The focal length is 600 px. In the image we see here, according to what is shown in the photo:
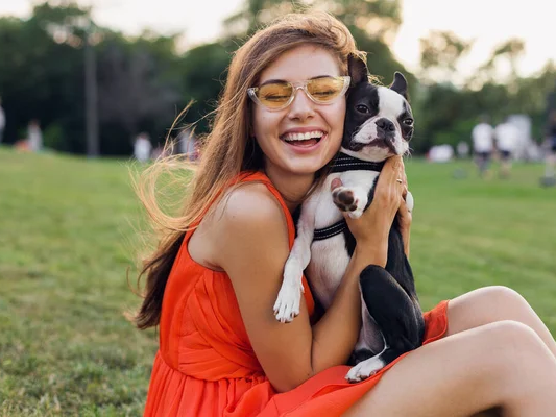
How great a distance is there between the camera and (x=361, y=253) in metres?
2.40

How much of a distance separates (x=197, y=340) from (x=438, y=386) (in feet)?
3.09

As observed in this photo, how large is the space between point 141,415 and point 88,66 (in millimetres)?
46275

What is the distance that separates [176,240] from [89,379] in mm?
1407

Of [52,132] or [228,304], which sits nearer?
[228,304]

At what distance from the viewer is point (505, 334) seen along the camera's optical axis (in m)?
2.08

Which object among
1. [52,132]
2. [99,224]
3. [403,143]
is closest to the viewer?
[403,143]

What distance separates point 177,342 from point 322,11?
164 cm

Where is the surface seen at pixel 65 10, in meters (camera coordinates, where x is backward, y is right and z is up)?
(-51.27, -18.17, 16.88)

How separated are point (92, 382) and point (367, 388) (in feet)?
6.98

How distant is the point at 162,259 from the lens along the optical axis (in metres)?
2.80

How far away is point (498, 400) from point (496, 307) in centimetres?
62

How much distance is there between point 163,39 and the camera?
60181 millimetres

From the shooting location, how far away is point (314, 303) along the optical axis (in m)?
2.63

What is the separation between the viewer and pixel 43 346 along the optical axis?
4.07 metres

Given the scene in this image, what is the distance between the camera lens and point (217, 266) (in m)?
2.35

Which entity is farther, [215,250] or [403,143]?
[403,143]

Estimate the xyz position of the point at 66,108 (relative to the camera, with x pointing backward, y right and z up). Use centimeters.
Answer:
(-4837, -1706, 803)

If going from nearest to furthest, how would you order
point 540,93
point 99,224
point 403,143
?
point 403,143, point 99,224, point 540,93

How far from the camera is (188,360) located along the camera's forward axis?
241 centimetres

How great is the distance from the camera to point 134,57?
49523 millimetres

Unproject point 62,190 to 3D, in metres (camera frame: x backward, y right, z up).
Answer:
(-12.56, -4.52, 0.38)
